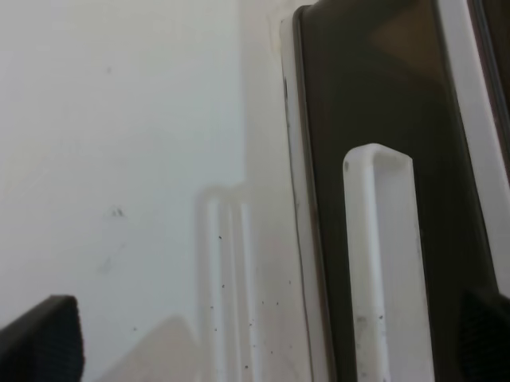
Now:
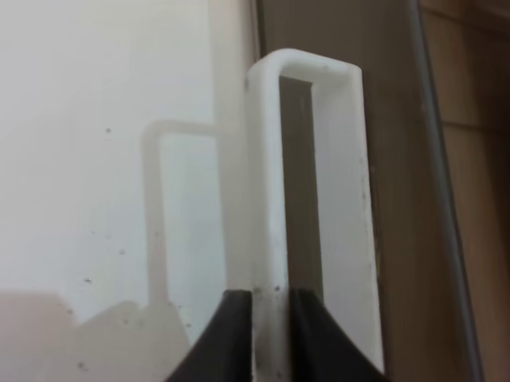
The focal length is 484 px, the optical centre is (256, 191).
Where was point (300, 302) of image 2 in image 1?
on the gripper
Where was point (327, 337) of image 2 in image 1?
on the gripper
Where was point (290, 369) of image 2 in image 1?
on the gripper
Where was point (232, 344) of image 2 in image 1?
on the gripper
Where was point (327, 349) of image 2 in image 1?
on the gripper
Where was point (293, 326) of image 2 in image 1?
on the gripper
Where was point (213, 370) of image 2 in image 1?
on the gripper
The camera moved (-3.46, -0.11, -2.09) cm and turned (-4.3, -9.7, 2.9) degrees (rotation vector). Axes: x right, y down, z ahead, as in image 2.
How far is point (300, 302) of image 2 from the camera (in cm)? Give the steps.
Same point in image 1: it moves with the camera, so can't triangulate
Depth ≈ 10.7 cm
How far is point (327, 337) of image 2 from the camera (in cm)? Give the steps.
Same point in image 1: it moves with the camera, so can't triangulate
Depth ≈ 9.2 cm
